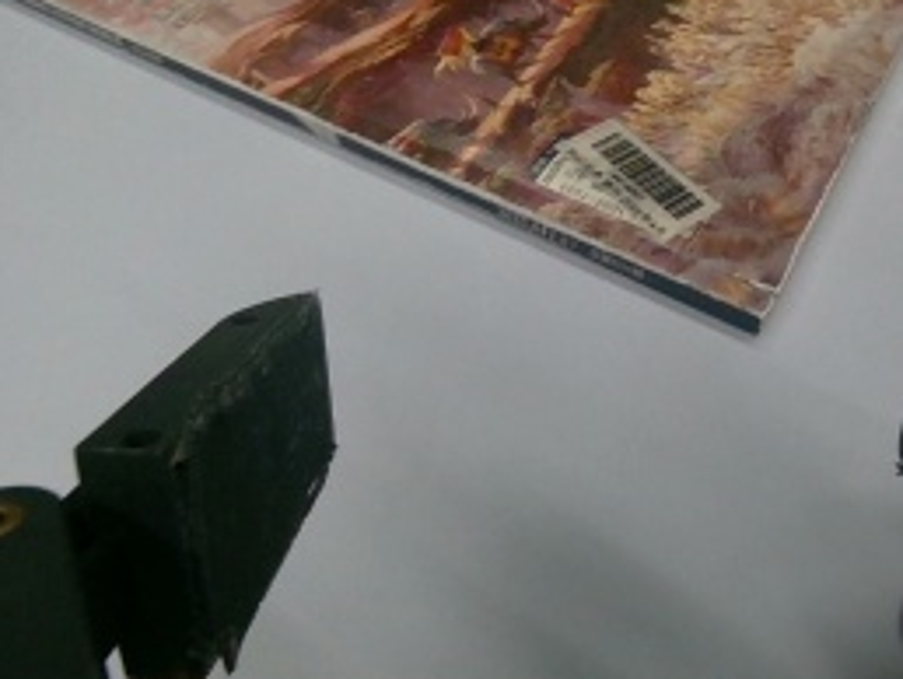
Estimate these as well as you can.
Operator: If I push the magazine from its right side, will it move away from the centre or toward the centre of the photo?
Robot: toward the centre
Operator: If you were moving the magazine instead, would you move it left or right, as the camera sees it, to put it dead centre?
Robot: left
